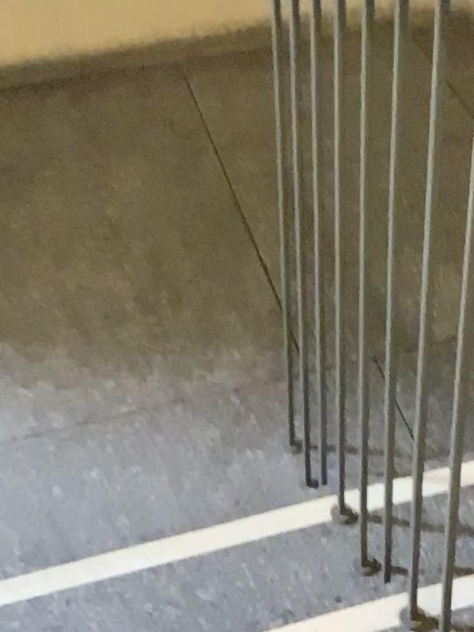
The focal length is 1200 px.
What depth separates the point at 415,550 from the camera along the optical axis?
2.02 meters

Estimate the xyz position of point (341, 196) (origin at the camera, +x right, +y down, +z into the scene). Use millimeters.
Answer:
(152, -172, 1724)

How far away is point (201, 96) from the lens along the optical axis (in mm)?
3509

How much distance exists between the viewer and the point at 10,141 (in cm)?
338

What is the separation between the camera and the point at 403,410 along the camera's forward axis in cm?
226

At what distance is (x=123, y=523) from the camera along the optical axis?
235 centimetres

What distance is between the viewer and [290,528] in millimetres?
2133

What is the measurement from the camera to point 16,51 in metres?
3.56

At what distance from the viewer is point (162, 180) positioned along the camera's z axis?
3.19 metres

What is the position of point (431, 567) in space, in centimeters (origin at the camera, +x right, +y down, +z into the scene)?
(31, 40, 194)

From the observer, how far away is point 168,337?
272cm
